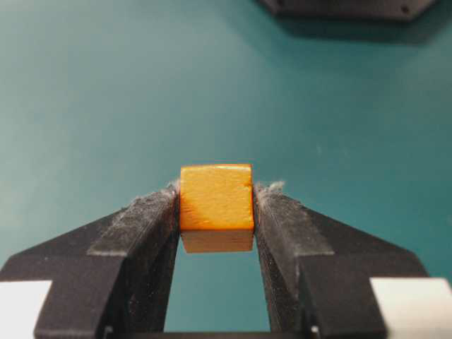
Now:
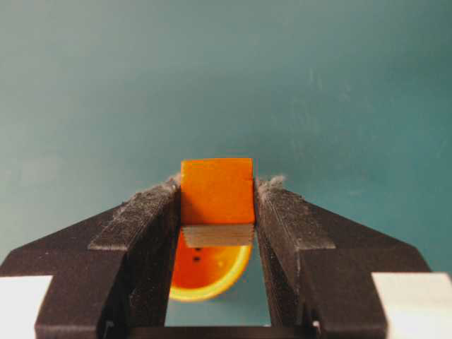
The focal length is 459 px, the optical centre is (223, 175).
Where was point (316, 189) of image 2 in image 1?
out of view
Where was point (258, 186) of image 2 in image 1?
moved
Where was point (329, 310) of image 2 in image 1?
on the gripper
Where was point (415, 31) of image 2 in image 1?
out of view
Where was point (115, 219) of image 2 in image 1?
on the gripper
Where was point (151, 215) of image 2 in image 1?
on the gripper
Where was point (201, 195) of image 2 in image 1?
moved
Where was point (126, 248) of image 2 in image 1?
on the gripper
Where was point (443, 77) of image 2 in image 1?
out of view
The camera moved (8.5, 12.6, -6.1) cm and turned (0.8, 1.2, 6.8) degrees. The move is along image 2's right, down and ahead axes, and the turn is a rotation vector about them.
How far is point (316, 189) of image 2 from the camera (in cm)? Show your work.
Match in image 1: out of view, so can't triangulate
Estimated depth: about 29.2 cm
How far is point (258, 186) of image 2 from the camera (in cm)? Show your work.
Match in image 1: it moved, so can't triangulate
Estimated depth: about 14.4 cm
